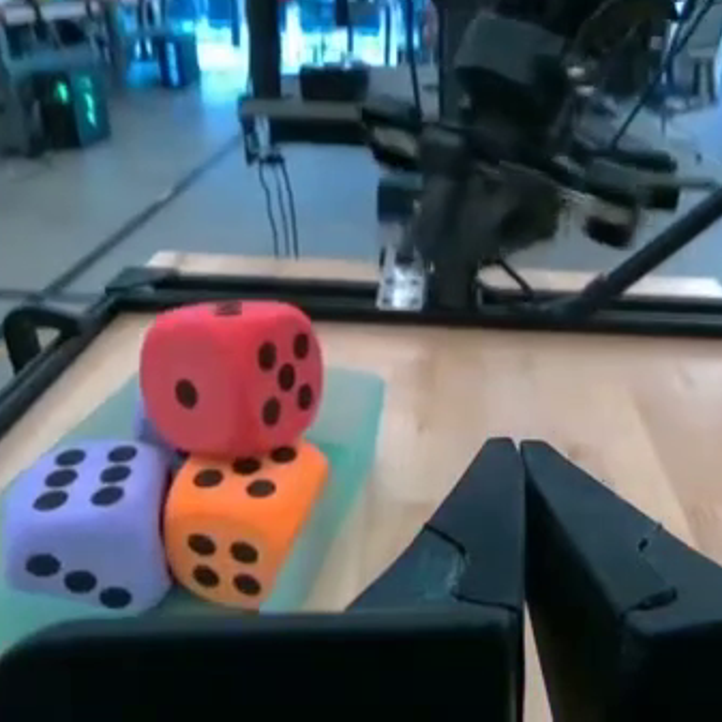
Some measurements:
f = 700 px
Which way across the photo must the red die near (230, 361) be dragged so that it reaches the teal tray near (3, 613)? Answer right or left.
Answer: left
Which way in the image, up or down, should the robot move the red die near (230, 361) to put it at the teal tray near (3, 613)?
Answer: down
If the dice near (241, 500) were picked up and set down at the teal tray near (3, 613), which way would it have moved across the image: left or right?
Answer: left
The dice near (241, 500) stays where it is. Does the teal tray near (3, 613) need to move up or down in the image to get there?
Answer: up
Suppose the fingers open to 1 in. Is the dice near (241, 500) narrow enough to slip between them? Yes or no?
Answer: no
